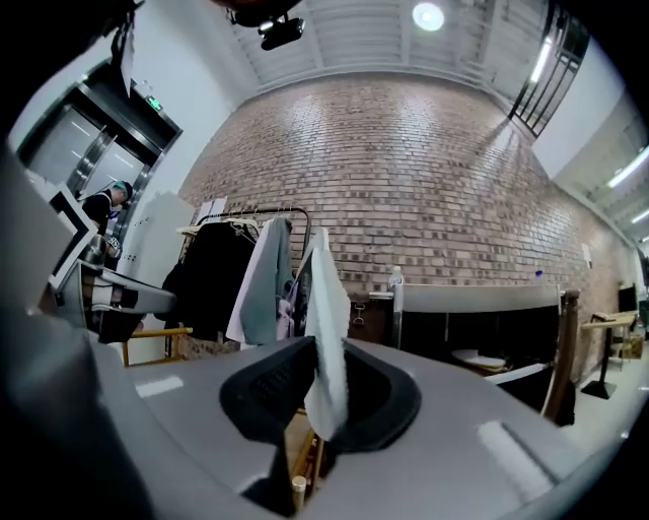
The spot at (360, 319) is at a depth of 0.44 m.
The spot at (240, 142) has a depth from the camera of 1.69 m.
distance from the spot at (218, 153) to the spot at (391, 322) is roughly 2.89 m
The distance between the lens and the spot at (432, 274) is 0.82 m.
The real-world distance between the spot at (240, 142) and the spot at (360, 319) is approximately 2.57 m.
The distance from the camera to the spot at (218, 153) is 1.76 m.
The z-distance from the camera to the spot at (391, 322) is 0.41 m.
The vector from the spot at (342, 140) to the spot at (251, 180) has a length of 0.98 m.
